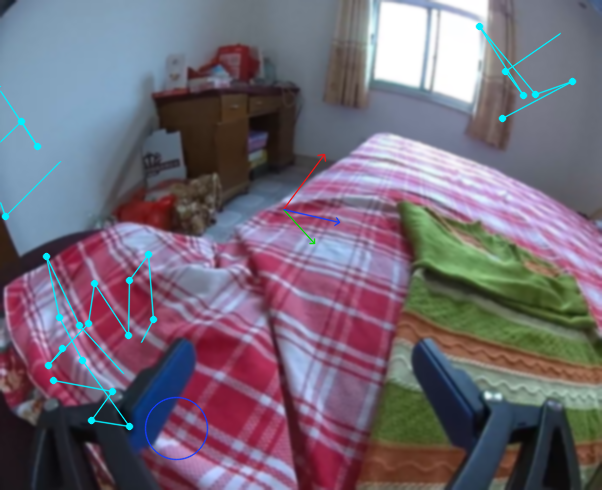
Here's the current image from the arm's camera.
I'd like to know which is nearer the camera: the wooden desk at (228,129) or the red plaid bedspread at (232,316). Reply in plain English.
The red plaid bedspread is nearer the lens.
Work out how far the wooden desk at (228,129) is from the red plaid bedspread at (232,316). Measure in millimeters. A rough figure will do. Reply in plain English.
Straight line: 1493 mm.
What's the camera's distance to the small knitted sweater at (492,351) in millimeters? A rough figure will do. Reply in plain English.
202 mm or so.
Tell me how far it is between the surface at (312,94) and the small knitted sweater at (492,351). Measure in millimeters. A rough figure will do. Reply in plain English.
Straight line: 2397 mm.
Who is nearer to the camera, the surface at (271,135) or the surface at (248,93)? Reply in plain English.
The surface at (248,93) is closer.
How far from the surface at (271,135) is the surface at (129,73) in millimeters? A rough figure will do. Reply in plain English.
Just about 1267 mm.
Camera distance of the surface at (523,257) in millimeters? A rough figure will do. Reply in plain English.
The surface at (523,257) sits about 375 mm away.
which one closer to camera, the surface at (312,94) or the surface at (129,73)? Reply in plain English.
That's the surface at (129,73).
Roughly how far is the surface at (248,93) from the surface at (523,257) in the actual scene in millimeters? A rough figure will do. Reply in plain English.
My estimate is 1699 mm.
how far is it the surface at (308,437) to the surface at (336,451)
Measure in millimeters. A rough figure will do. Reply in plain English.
Approximately 29 mm.
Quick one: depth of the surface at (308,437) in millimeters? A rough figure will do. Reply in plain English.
I'd say 147 mm.
